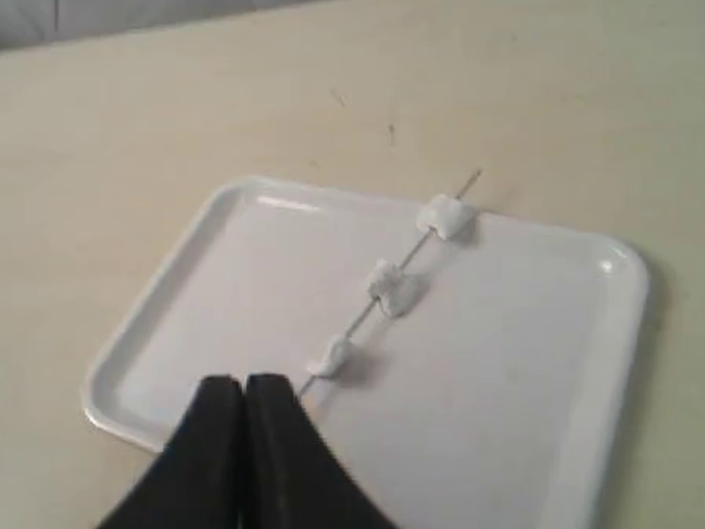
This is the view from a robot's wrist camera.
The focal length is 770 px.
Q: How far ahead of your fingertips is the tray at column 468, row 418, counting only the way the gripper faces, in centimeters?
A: It's 21.1 centimeters.
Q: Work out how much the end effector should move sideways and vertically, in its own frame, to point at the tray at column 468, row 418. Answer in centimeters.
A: Move 10.8 centimeters right and 14.3 centimeters down.
